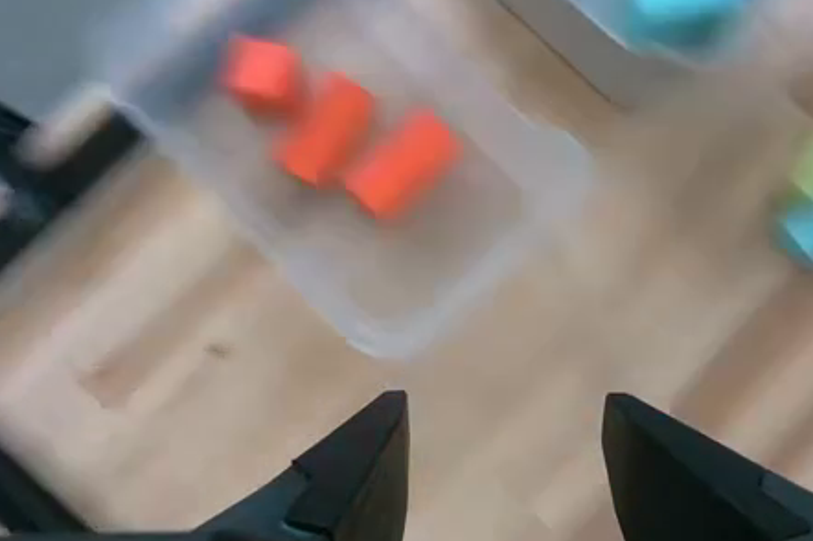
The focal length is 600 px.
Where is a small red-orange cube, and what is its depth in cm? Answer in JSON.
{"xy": [262, 72], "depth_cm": 31.0}
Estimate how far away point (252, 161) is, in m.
0.340
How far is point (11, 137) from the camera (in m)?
0.315
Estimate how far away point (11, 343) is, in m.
0.323
